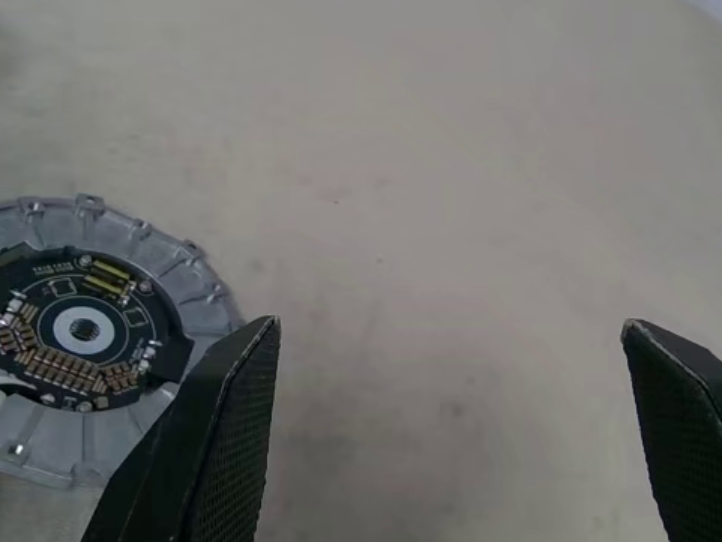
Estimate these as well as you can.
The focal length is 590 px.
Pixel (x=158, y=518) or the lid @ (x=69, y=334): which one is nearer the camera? pixel (x=158, y=518)
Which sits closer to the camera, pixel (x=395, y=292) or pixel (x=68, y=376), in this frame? pixel (x=68, y=376)
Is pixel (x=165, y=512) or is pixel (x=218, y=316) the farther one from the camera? pixel (x=218, y=316)
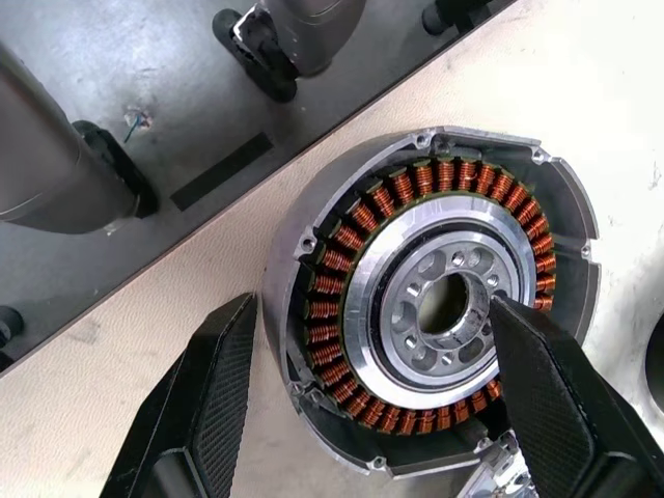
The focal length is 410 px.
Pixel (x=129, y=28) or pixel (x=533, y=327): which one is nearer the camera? pixel (x=533, y=327)
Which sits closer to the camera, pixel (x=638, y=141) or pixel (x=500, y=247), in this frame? pixel (x=500, y=247)
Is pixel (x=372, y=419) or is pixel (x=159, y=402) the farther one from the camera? pixel (x=372, y=419)
